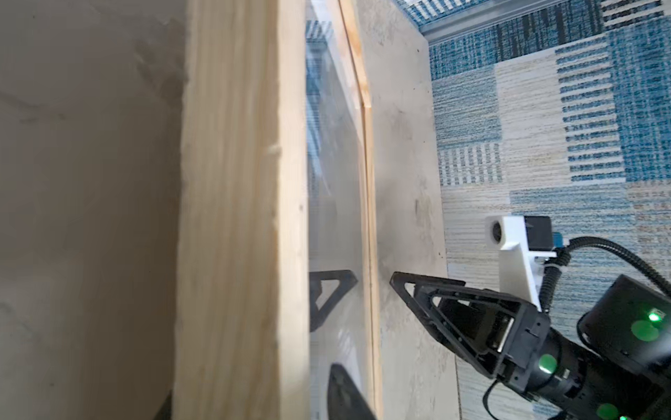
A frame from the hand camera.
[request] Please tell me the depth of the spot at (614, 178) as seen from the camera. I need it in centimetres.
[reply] 61.8
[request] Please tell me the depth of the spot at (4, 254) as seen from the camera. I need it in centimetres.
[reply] 12.1
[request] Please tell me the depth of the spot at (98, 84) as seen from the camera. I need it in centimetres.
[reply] 15.4
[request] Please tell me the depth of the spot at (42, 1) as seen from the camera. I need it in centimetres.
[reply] 13.3
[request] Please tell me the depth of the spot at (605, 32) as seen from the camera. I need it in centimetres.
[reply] 61.2
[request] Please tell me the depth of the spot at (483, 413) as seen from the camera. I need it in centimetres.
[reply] 72.4
